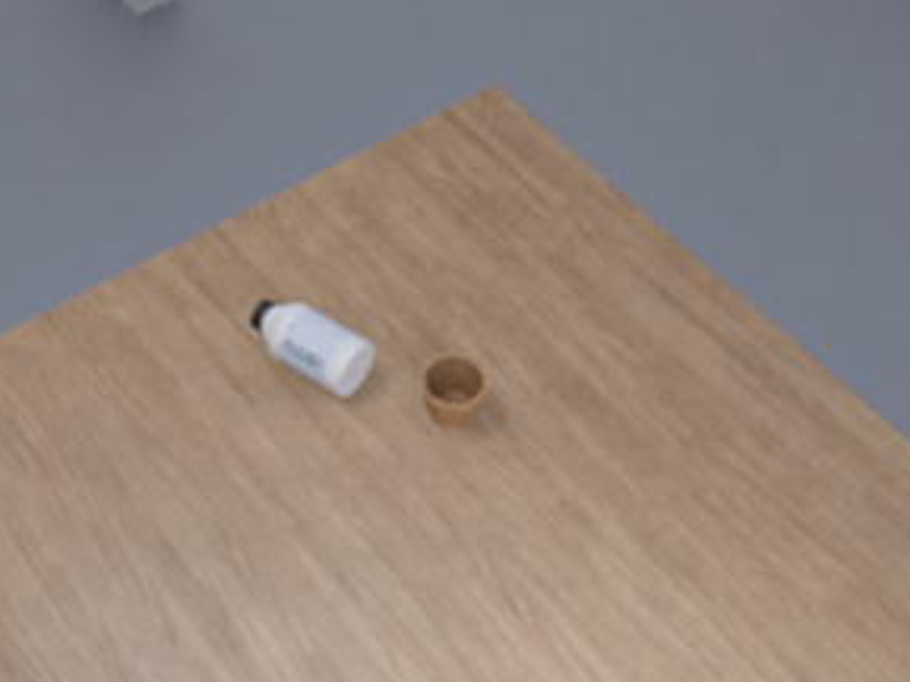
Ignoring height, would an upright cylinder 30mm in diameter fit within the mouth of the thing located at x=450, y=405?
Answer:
yes
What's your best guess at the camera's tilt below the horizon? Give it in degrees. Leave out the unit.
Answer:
52
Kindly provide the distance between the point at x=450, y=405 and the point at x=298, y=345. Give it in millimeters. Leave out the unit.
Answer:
150
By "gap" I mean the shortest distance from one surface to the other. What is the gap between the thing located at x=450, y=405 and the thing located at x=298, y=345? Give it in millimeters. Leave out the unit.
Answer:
55
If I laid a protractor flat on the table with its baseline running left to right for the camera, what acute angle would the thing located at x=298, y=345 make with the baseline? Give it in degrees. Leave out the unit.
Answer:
34
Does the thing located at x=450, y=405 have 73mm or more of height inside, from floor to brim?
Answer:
no
